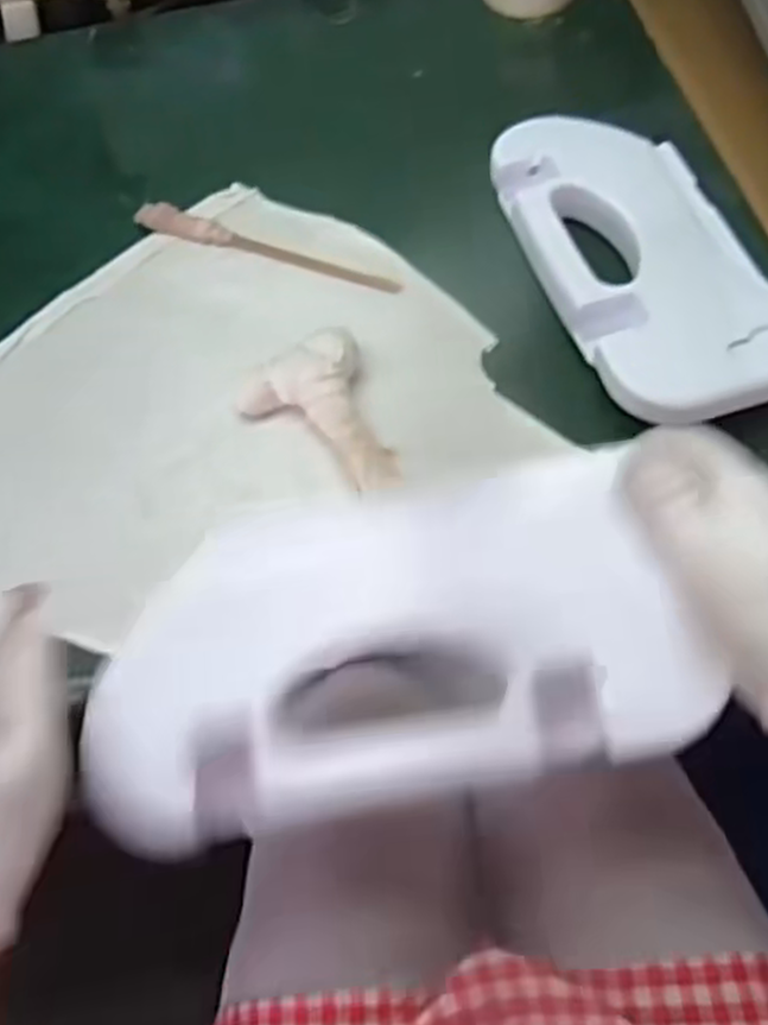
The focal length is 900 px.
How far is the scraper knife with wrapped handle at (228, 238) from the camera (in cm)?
64.5
